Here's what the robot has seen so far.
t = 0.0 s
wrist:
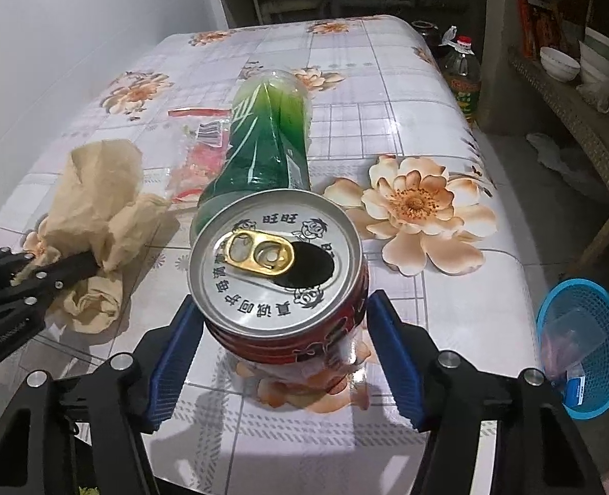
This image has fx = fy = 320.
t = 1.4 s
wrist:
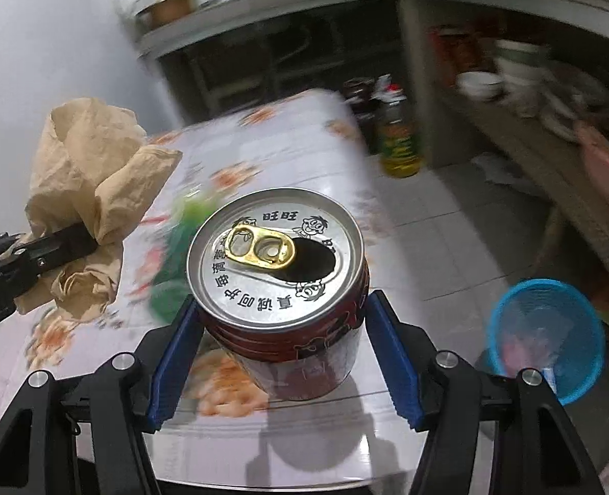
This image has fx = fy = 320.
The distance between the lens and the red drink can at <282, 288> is 9.3 centimeters.
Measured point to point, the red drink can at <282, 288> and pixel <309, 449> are 15.5 centimeters apart.
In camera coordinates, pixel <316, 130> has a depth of 52.7 centimeters.
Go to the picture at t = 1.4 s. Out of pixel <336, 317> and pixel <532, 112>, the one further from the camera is pixel <532, 112>.
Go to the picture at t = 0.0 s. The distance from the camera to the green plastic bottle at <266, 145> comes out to 17.9 centimeters.
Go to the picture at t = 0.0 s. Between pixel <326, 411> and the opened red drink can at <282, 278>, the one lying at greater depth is pixel <326, 411>.
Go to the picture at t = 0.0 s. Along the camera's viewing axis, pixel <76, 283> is 16.3 centimeters out.
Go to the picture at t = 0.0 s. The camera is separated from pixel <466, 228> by 19.9 centimeters.
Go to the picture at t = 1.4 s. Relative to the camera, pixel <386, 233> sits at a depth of 33.8 centimeters.
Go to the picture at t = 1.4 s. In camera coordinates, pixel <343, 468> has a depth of 16.8 centimeters.
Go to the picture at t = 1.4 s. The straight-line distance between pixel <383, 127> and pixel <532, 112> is 56.6 centimeters.
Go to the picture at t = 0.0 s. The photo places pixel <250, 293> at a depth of 9.4 centimeters.
